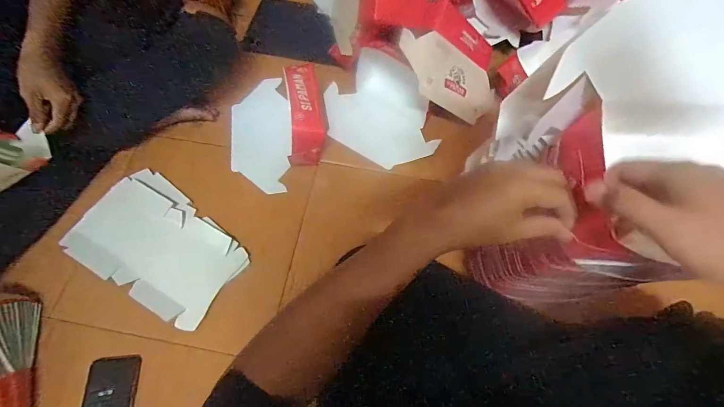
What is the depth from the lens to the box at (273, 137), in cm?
71.9
